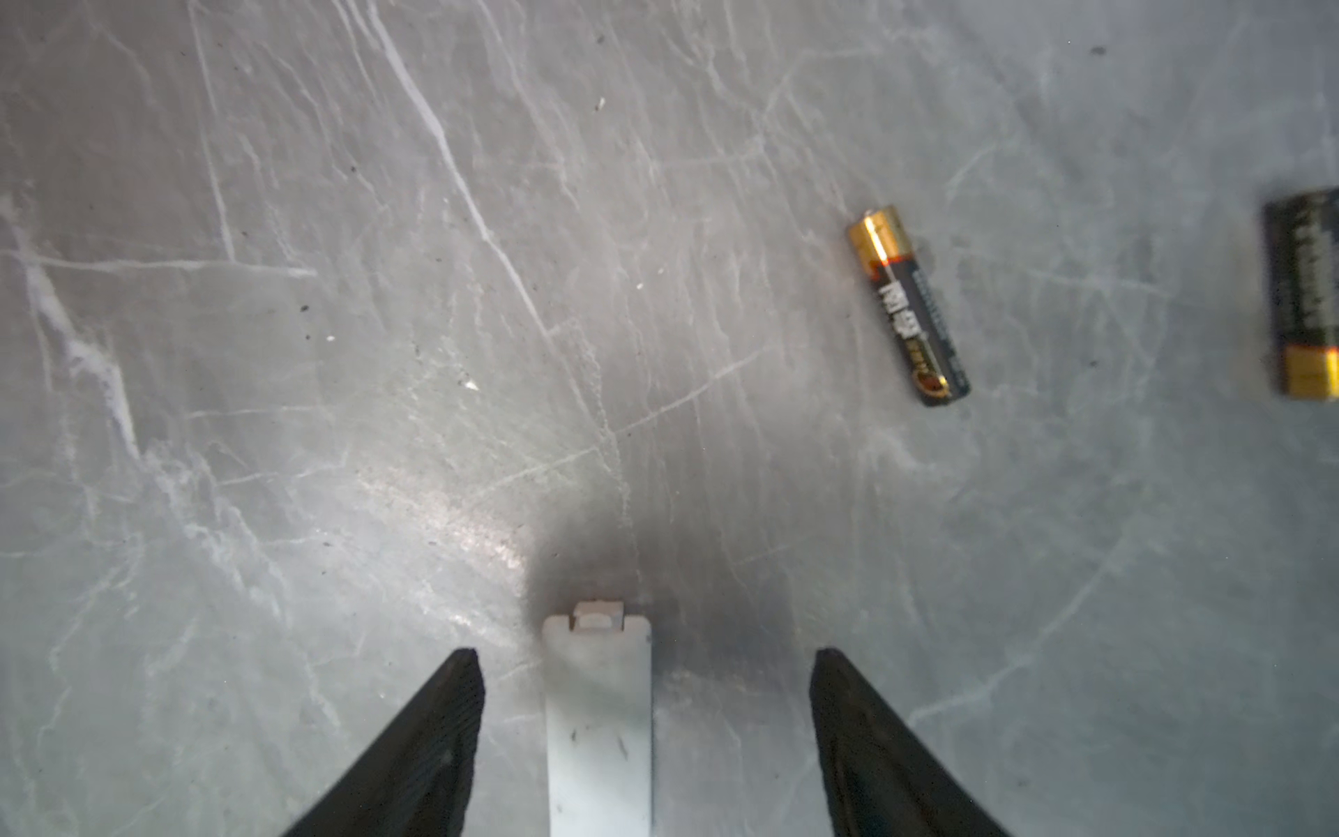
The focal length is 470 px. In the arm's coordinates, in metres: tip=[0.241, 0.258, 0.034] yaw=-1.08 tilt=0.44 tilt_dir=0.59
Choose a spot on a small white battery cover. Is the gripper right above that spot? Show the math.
Small white battery cover: at (598, 724)
Where the gripper would land: (650, 637)
Gap right in the picture ≈ -0.012 m
Gap up in the picture ≈ -0.021 m
Picture right, in the arm's axes = (cos(yaw), sin(yaw)) = (cos(-1.08), sin(-1.08)) = (0.471, -0.882)
Picture up, in the arm's axes = (-sin(yaw), cos(yaw)) = (0.882, 0.471)
Move = gap right · picture right + gap up · picture up = -0.012 · (0.471, -0.882) + (-0.021) · (0.882, 0.471) = (-0.024, 0.001) m
Target = tip + move = (0.241, 0.258) + (-0.024, 0.001) = (0.217, 0.259) m
Distance to move = √((-0.024)² + 0.001²) = 0.024 m
Lined up (within 0.02 m)? 0.024 ≥ 0.02, so no
